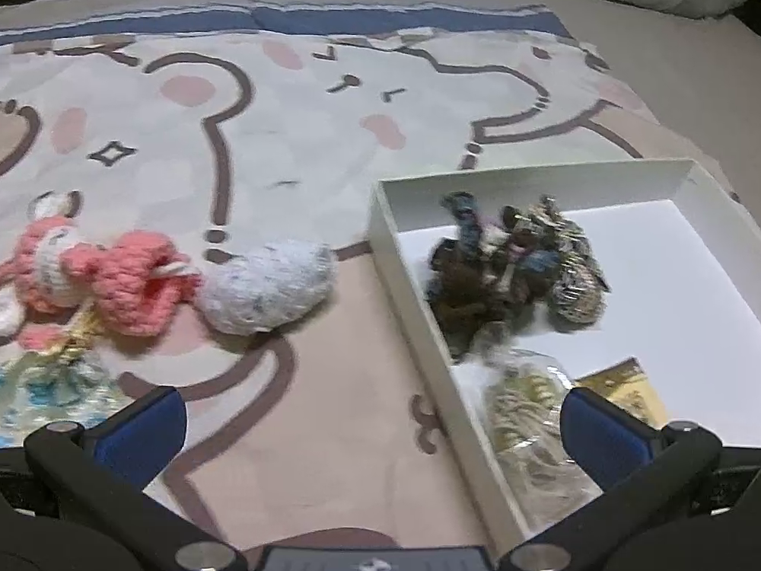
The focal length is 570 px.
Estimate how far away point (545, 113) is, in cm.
52.9
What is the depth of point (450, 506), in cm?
27.3
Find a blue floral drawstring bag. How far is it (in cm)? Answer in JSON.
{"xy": [38, 391], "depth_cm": 23.1}
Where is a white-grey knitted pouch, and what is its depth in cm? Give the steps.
Location: (267, 285)
Opposite edges: (199, 315), (335, 261)
Apparent size = sqrt((335 - 199)**2 + (315 - 261)**2) = 146 px
Actual size ~ 8.3 cm
Depth = focal length * actual size / apparent size = 570 * 8.3 / 146 = 32.4 cm
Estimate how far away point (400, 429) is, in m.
0.299
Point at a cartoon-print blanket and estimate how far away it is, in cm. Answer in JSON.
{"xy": [239, 116], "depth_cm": 43.8}
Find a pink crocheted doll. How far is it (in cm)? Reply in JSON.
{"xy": [94, 275], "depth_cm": 27.3}
